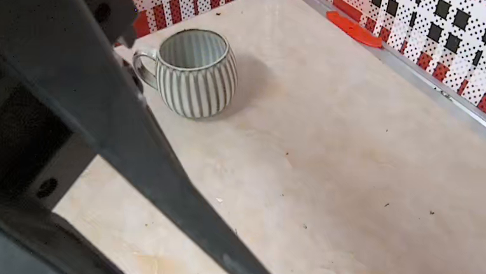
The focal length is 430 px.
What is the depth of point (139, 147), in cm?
9.0
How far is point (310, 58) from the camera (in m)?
0.621
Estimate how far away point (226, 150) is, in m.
0.521
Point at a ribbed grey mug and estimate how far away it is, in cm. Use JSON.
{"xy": [196, 72], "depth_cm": 49.0}
